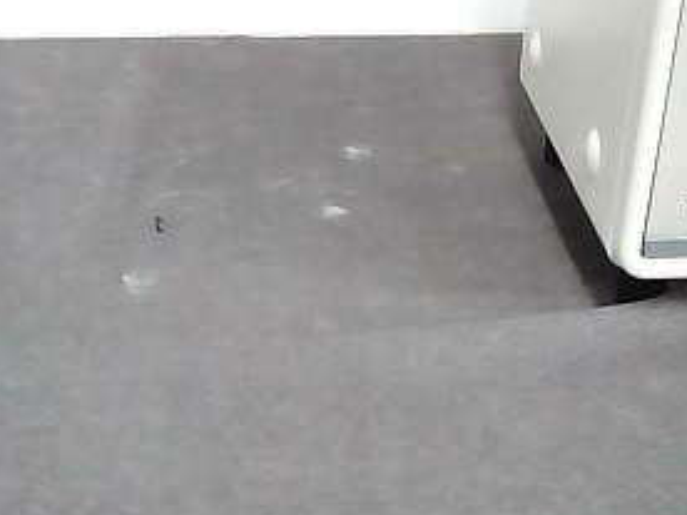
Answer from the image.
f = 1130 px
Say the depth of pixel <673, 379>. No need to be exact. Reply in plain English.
Its depth is about 378 mm.
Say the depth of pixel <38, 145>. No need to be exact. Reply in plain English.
Its depth is about 561 mm.
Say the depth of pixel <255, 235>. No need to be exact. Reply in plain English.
Its depth is about 475 mm.
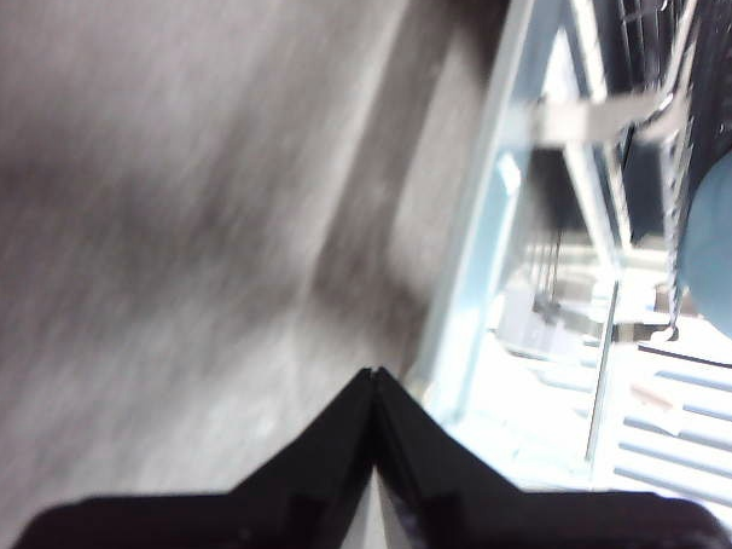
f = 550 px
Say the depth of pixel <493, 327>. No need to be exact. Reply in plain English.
Its depth is about 274 mm.
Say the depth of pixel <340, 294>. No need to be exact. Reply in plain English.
Its depth is about 183 mm.
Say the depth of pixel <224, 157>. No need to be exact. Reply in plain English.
Its depth is about 134 mm.
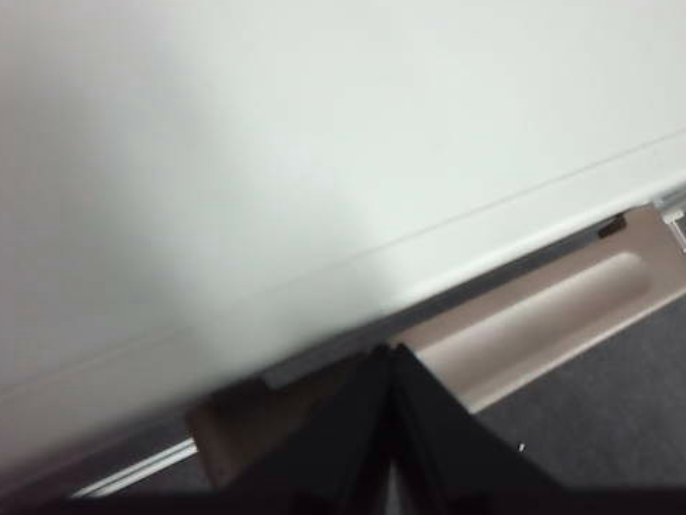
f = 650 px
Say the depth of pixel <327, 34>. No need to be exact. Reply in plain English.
Its depth is about 156 mm.
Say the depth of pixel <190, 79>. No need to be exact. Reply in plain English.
Its depth is about 143 mm.
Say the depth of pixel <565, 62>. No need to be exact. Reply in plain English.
Its depth is about 173 mm.
